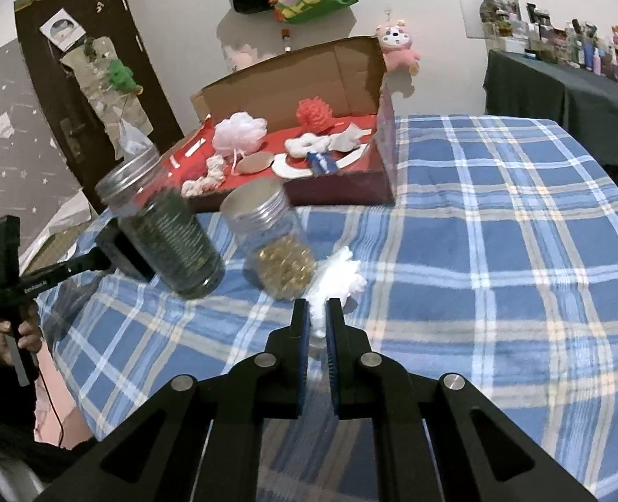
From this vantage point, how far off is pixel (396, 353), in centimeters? Its depth is about 13.8 cm.
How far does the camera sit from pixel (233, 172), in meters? Close to 0.377 m.
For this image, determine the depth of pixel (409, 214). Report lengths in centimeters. That's 21.2 cm.
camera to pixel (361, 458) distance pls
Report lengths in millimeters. 102 mm or so.
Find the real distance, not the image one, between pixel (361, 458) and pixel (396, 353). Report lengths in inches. Roughly 2.5 in in a straight line.
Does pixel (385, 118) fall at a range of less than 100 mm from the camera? no
